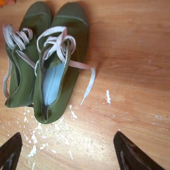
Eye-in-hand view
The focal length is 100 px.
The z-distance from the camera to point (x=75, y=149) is 0.231m.
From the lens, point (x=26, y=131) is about 0.254m away.
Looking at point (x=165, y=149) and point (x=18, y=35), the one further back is point (x=165, y=149).
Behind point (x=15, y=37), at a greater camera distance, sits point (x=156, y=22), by 0.049m.
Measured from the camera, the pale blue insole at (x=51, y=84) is 0.196m away.
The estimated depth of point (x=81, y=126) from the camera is 0.231m.
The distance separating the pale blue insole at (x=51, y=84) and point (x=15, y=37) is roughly 0.114m.
